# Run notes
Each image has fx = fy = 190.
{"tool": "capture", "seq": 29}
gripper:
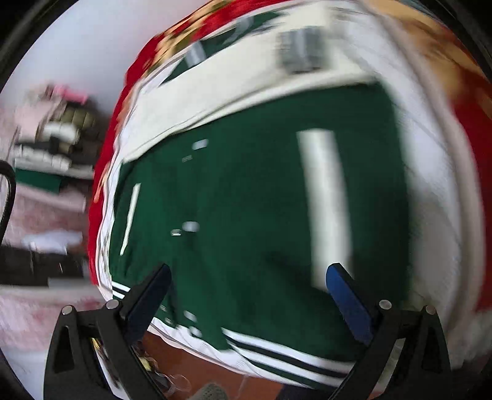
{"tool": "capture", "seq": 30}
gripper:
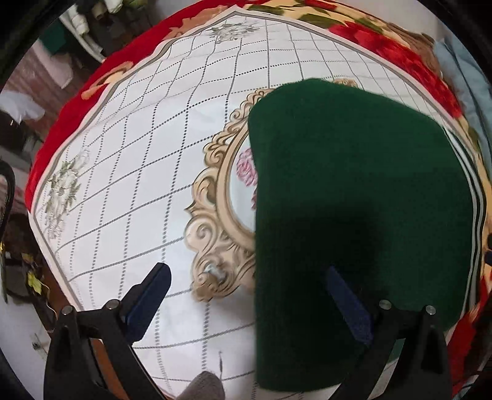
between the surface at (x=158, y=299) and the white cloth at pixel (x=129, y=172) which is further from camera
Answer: The white cloth at pixel (x=129, y=172) sits farther back.
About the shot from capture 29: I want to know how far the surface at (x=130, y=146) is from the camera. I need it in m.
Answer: Looks like 0.422 m.
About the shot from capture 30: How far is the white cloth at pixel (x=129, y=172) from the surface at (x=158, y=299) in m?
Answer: I'd say 0.192 m.
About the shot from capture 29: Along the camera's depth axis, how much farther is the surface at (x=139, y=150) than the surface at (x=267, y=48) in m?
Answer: About 0.155 m further away.
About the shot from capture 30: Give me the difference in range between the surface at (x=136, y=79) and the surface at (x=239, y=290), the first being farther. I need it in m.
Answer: By about 0.091 m.
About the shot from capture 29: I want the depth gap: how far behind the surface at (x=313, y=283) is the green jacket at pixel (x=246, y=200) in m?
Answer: That's about 0.051 m.
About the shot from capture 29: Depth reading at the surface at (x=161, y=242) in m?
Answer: 0.273 m from the camera.
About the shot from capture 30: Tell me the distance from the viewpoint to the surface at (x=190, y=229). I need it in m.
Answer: The camera is 0.188 m from the surface at (x=190, y=229).
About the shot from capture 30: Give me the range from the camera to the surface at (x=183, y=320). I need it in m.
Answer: The surface at (x=183, y=320) sits about 0.160 m away.
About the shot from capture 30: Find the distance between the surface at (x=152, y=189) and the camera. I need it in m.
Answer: It's 0.202 m away.
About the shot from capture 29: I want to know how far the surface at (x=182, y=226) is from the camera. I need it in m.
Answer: It's 0.252 m away.
